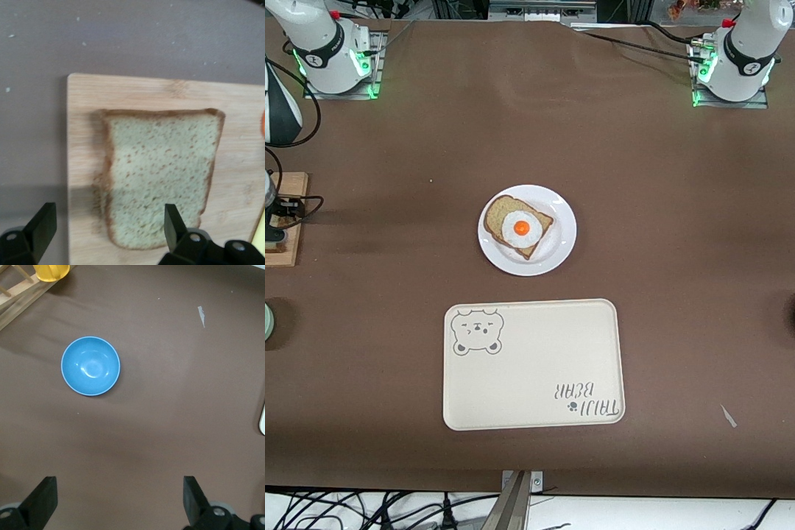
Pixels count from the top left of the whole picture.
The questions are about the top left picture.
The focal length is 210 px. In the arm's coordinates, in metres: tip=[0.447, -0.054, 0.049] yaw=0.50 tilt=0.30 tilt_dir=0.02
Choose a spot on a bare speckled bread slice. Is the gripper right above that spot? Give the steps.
Bare speckled bread slice: at (160, 174)
Spot straight below the gripper: (105, 194)
Gap right in the picture ~ 0.051 m
Gap up in the picture ~ 0.013 m
Picture right, in the arm's axes = (cos(yaw), sin(yaw)) = (cos(0.50), sin(0.50)) = (0.878, 0.479)
Picture up, in the arm's axes = (-sin(yaw), cos(yaw)) = (-0.479, 0.878)
Move = gap right * picture right + gap up * picture up = 0.051 * (0.878, 0.479) + 0.013 * (-0.479, 0.878) = (0.039, 0.036) m
Target = tip + move = (0.447, -0.054) + (0.039, 0.036) = (0.486, -0.018) m
Length of the move = sqrt(0.039**2 + 0.036**2) = 0.053 m
Lined up (within 0.02 m)? 0.053 >= 0.02, so no
